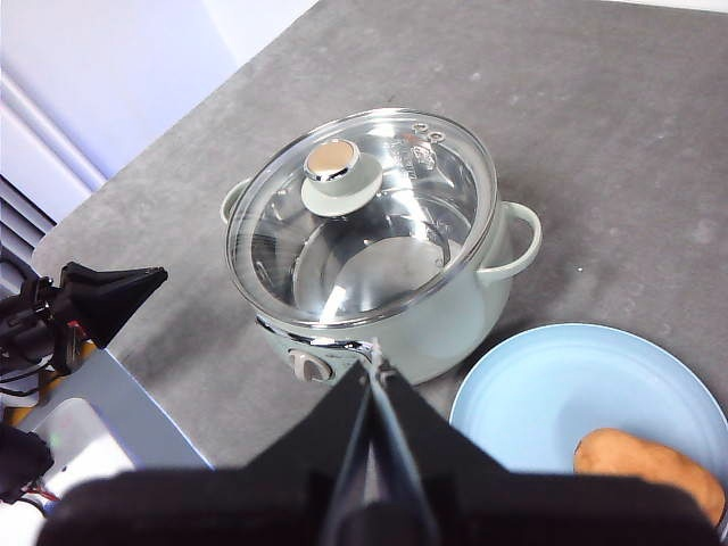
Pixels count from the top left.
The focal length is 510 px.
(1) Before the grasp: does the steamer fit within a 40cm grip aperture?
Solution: Yes
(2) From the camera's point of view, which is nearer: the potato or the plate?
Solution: The potato
